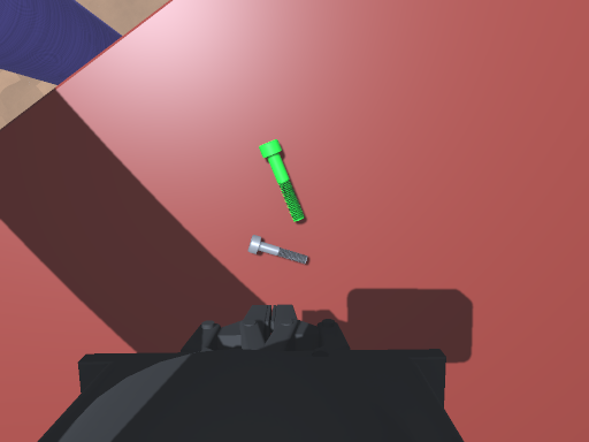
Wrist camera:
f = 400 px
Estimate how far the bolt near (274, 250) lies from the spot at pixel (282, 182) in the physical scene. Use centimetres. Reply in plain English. Roughly 4.3 centimeters.
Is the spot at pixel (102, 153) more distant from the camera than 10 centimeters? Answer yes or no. yes
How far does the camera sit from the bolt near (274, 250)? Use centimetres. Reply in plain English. It's roughly 25.2 centimeters from the lens.
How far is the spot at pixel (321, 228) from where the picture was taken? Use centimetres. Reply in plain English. 26.0 centimeters or so.
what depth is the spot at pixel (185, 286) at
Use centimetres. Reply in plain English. Maybe 26.2 centimeters.
